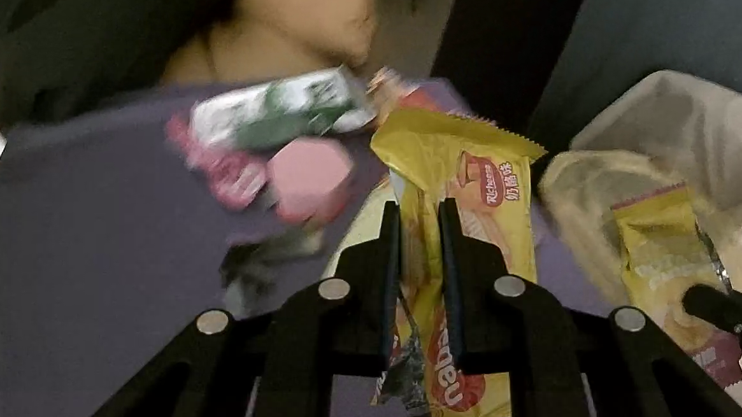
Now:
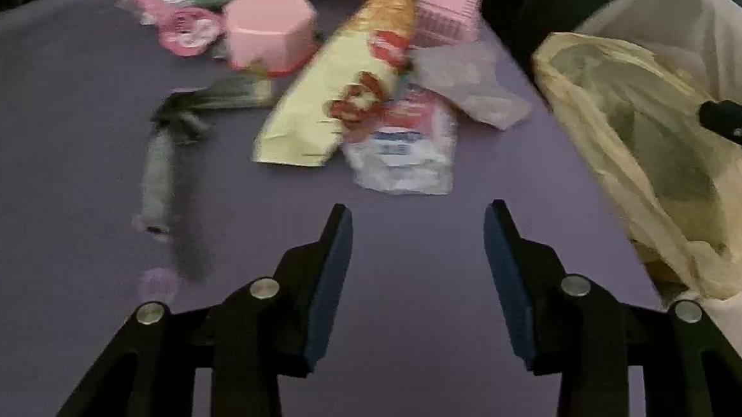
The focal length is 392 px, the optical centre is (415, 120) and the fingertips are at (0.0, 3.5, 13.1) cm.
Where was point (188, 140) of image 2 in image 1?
[257, 289]
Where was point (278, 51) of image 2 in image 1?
[322, 207]
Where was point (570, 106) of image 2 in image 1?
[573, 228]
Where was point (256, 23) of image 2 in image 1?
[300, 182]
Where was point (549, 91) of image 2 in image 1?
[554, 218]
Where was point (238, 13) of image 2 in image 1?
[282, 168]
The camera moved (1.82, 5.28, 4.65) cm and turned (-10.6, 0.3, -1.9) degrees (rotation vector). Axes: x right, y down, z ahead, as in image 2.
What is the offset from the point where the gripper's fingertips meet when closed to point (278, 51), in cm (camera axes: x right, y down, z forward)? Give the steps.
Same point in image 1: (322, 207)
Lens distortion: too large to triangulate
Depth ≈ 23.7 cm
Right of the camera ≈ -8.8 cm
Down from the camera ≈ -4.4 cm
From the fingertips = (right, down, depth) - fingertips = (-8.8, -4.4, 23.7) - (0.0, 3.5, 13.1) = (-8.8, -7.9, 10.6) cm
Between the fingers? no
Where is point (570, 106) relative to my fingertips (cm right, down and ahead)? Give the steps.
Same point in image 1: (573, 228)
Lens distortion: too large to triangulate
Depth ≈ 27.5 cm
Right of the camera ≈ 11.5 cm
Down from the camera ≈ -1.1 cm
From the fingertips = (right, down, depth) - fingertips = (11.5, -1.1, 27.5) - (0.0, 3.5, 13.1) = (11.5, -4.6, 14.4) cm
Between the fingers? no
